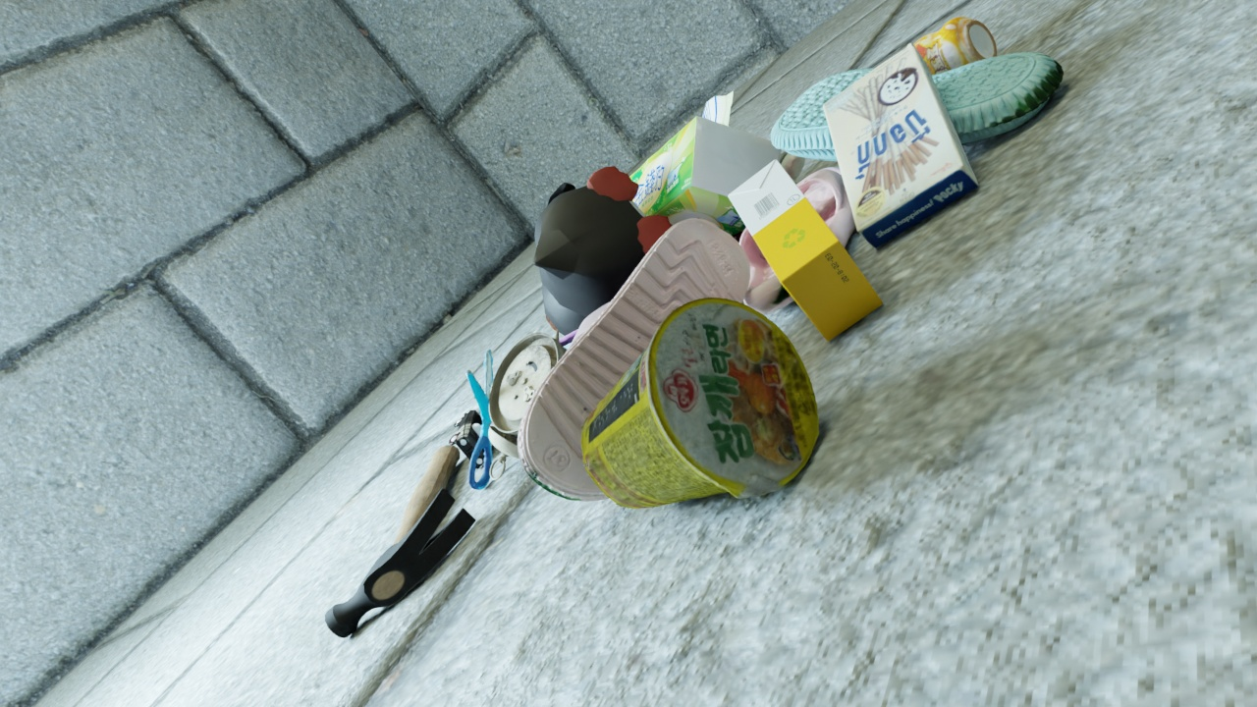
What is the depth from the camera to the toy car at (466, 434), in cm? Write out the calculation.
Opposite edges: (476, 410), (459, 451)
Physical span across the line of sight ~ 4.7 cm
Apparent span = sqrt((476 - 459)**2 + (451 - 410)**2) = 44 px
Focal length ~ 900 px
Distance from the camera = focal length * physical span / apparent span = 900 * 4.7 / 44 = 96.1 cm
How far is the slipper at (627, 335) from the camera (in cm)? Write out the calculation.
Opposite edges: (721, 230), (540, 486)
Physical span across the line of sight ~ 21.4 cm
Apparent span = sqrt((721 - 540)**2 + (486 - 230)**2) = 314 px
Distance from the camera = focal length * physical span / apparent span = 900 * 21.4 / 314 = 61.3 cm
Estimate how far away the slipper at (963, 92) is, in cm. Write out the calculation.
Opposite edges: (775, 123), (1057, 88)
Physical span across the line of sight ~ 23.5 cm
Apparent span = sqrt((1057 - 775)**2 + (123 - 88)**2) = 284 px
Distance from the camera = focal length * physical span / apparent span = 900 * 23.5 / 284 = 74.5 cm
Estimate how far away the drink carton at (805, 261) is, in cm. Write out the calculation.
Opposite edges: (748, 179), (858, 321)
Physical span across the line of sight ~ 11.5 cm
Apparent span = sqrt((858 - 748)**2 + (321 - 179)**2) = 180 px
Distance from the camera = focal length * physical span / apparent span = 900 * 11.5 / 180 = 57.5 cm
